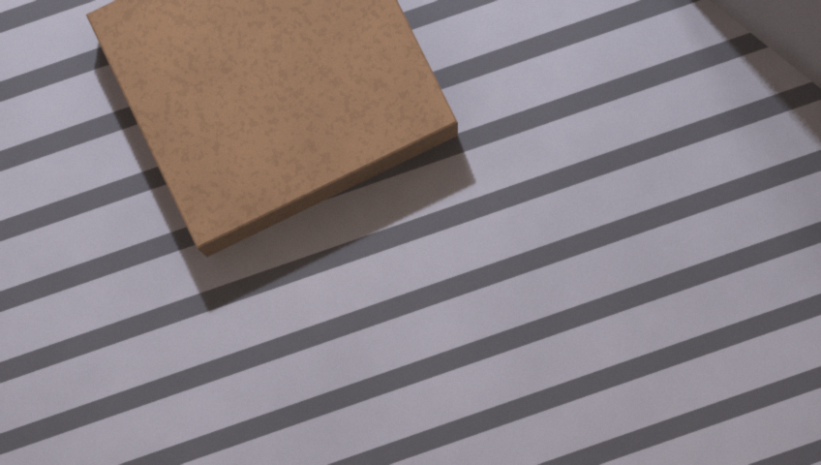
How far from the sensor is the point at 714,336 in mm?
953

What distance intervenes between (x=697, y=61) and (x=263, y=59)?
0.19m

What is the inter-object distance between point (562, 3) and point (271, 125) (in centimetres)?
14.5

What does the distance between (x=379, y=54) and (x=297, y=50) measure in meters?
0.04

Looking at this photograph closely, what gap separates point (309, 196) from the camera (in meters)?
0.93

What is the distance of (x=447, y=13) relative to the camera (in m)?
0.97

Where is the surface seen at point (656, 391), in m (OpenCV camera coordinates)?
(0.108, 0.070, 0.951)

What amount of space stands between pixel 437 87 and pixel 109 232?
16.1 centimetres

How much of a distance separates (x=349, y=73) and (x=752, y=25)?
17.9 centimetres

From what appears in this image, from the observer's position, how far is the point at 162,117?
0.93m

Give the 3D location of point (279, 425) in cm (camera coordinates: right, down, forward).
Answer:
(-5.7, 8.5, 95.3)

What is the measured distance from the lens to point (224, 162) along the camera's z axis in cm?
92.9

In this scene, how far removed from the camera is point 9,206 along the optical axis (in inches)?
38.08

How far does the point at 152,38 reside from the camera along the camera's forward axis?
936 millimetres

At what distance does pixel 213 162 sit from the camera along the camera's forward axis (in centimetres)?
92.9

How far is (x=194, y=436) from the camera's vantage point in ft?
3.13

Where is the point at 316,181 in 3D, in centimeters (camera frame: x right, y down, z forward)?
(-4.0, -2.2, 92.7)

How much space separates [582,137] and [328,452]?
0.586ft
